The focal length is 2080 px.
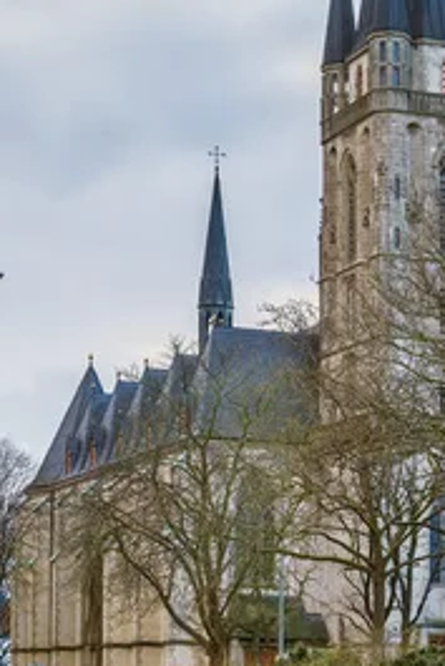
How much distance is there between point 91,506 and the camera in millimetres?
60827

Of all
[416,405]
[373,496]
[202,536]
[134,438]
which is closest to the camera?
[416,405]

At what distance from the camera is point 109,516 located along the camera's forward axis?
197 feet

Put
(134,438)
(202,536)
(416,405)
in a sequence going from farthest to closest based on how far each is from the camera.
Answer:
(134,438) > (202,536) > (416,405)

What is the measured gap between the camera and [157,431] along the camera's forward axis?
69.5 metres

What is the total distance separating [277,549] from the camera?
4873cm

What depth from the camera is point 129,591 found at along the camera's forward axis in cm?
6925

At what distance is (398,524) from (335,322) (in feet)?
53.0

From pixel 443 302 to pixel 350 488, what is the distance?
19.8m

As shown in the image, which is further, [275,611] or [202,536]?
[275,611]

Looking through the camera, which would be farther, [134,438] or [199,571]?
[134,438]

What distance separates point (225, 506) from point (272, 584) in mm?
5896

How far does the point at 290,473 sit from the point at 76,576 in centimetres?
2461

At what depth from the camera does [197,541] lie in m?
58.8

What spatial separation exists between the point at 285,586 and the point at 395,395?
26737 mm

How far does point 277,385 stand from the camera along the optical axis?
63735 millimetres

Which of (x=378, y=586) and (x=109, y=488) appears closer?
(x=378, y=586)

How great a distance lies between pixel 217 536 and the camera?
191 ft

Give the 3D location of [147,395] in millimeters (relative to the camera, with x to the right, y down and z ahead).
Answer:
(-2856, 2371, 79326)

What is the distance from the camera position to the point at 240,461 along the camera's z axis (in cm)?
6034

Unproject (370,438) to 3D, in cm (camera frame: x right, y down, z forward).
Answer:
(266, 189, 3744)

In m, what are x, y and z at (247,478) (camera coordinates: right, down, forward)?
(0.69, 3.99, 57.60)

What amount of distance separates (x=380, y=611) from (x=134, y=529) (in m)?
13.0
